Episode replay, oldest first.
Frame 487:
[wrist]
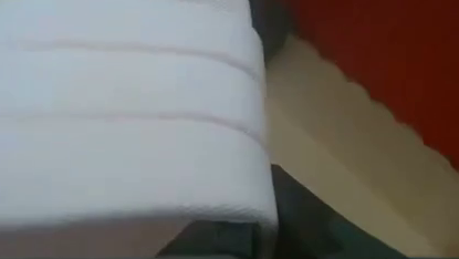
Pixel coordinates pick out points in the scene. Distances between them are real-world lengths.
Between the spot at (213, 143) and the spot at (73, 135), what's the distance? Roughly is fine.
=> Straight line: 0.03 metres.
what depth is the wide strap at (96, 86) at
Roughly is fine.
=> It's 0.09 metres away.
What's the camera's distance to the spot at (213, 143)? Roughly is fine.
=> About 0.09 metres.
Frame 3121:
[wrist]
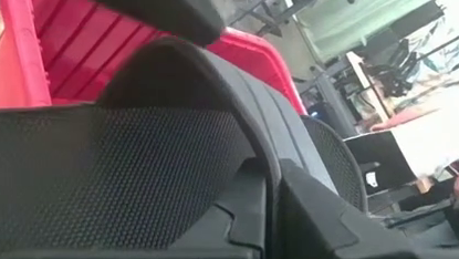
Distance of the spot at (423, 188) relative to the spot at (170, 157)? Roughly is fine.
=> About 3.18 metres.
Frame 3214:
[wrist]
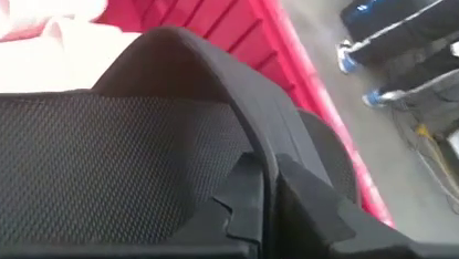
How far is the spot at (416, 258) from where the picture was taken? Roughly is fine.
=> I'd estimate 0.04 metres.
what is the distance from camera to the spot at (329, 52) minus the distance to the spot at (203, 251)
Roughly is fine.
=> The gap is 2.41 metres.
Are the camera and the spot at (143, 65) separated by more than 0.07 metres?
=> yes
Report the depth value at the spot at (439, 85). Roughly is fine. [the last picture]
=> It's roughly 2.91 metres from the lens.
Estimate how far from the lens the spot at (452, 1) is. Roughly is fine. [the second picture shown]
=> Roughly 4.06 metres.
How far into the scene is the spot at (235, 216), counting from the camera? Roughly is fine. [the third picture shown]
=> Close to 0.07 metres.
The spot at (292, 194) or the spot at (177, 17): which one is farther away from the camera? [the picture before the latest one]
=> That would be the spot at (177, 17).
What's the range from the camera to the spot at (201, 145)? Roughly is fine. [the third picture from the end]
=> The camera is 0.09 metres from the spot at (201, 145).
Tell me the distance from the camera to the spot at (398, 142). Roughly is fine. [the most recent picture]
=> Roughly 2.47 metres from the viewpoint.
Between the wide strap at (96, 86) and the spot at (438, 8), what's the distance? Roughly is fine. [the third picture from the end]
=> ~0.26 metres
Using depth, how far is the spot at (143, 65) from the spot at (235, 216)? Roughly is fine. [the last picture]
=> Looks like 0.09 metres.
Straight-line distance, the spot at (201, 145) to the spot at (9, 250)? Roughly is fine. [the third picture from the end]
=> Somewhere around 0.05 metres.
